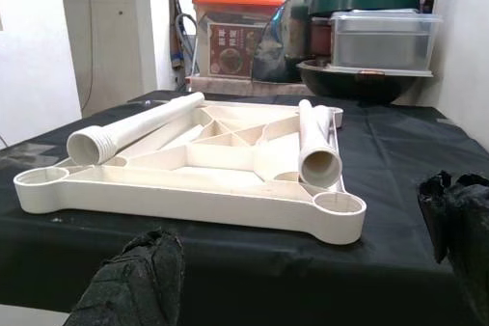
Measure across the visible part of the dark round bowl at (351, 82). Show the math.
Real size ~ 31.1 cm
Edge pixels: (301, 75), (405, 90)
Size in the image = sqrt((405 - 301)**2 + (90 - 75)**2) = 105 px
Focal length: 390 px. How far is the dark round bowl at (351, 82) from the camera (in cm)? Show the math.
Depth = focal length * real size / size in the image = 390 * 31.1 / 105 = 115.5 cm
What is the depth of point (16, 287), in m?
0.40
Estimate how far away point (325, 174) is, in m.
0.44
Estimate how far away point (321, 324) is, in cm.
36.2
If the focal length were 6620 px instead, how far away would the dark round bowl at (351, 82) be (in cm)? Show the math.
Depth = focal length * real size / size in the image = 6620 * 31.1 / 105 = 1960.8 cm
